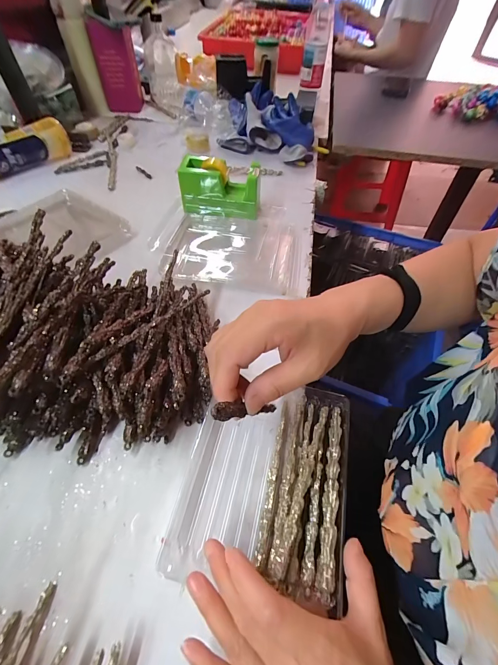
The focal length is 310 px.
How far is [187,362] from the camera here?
0.312 metres

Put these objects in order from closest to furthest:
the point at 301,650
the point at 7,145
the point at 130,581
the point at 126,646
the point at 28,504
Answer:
the point at 301,650
the point at 126,646
the point at 130,581
the point at 28,504
the point at 7,145

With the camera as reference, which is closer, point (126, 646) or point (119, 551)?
point (126, 646)

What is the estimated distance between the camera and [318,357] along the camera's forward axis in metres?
0.224

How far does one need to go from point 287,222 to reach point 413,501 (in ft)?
1.371

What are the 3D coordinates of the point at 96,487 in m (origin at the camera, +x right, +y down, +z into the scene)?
(-0.140, 0.143, 0.287)

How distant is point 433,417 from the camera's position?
9.68 inches

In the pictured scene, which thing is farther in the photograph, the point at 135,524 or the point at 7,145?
the point at 7,145

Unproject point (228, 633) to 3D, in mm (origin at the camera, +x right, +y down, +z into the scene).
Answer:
(-13, 198, 206)

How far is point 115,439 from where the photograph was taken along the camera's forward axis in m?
0.313

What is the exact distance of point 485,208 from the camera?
1677 mm

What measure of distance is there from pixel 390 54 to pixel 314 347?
1.541 meters

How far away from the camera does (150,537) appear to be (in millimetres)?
266

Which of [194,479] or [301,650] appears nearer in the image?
[301,650]

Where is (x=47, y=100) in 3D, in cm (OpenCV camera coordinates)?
(-41.7, -48.0, 64.6)

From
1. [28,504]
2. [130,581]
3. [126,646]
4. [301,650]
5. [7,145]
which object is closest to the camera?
[301,650]

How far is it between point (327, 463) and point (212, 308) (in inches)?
9.54

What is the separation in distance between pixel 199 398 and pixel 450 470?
22.3 cm

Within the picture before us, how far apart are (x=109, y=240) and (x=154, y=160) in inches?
10.05

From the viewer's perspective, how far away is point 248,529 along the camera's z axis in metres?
0.268

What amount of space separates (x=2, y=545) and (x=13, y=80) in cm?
74.2

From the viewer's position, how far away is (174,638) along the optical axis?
231 mm

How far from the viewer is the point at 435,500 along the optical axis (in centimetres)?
22.5
